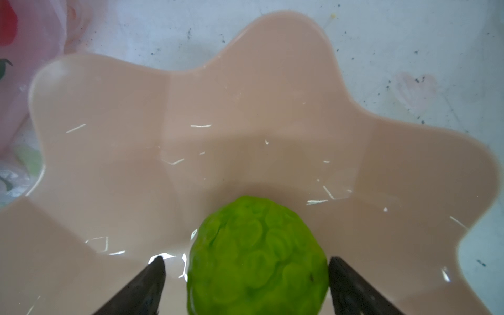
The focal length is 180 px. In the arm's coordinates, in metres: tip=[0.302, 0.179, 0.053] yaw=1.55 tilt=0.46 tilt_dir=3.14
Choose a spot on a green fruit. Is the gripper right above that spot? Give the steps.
Green fruit: pixel (254, 234)
Where the gripper would land: (244, 268)
Offset right in the picture ≈ 0.006 m
Offset up in the picture ≈ 0.021 m
Picture right, in the arm's axes = (cos(yaw), sin(yaw)) = (cos(1.55), sin(1.55)) = (0.021, 1.000)
Picture up, in the arm's axes = (-sin(yaw), cos(yaw)) = (-1.000, 0.021)
Move = offset right * picture right + offset up * picture up = 0.006 * (0.021, 1.000) + 0.021 * (-1.000, 0.021) = (-0.021, 0.006) m
New position = tip + move = (0.302, 0.179) + (-0.021, 0.006) = (0.281, 0.185) m
Distance to move = sqrt((-0.021)^2 + 0.006^2) = 0.022 m
Lined up (within 0.02 m)? 0.022 >= 0.02, so no
